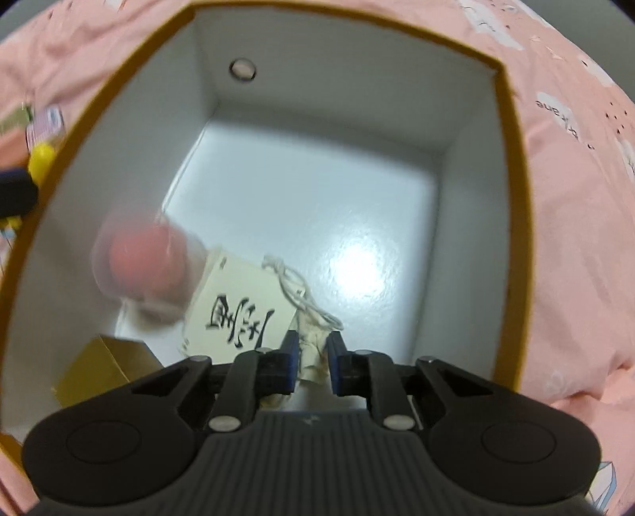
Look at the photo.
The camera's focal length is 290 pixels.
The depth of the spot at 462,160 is 18 centimeters.
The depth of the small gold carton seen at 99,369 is 12 centimeters.
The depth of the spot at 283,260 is 20 centimeters.
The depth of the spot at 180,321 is 19 centimeters.
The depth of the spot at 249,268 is 18 centimeters.
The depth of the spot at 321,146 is 23 centimeters.
